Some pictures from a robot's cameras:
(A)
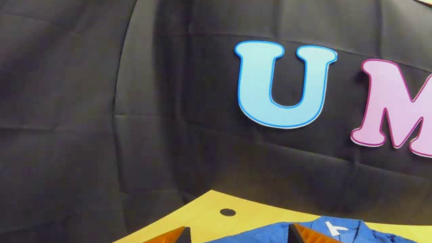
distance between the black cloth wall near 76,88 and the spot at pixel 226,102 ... 50.8 centimeters
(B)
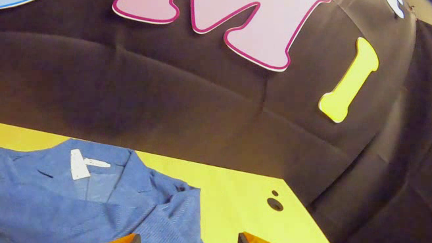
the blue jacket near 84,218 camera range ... 23.9 centimeters
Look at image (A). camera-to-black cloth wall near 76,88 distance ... 59.5 centimeters
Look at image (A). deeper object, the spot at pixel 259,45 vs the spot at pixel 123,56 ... The spot at pixel 123,56
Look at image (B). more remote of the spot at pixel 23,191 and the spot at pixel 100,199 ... The spot at pixel 100,199
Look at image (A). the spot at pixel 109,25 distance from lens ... 65.5 centimeters
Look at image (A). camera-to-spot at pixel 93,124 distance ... 64.4 centimeters
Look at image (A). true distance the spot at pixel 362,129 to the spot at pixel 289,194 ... 33.8 centimeters
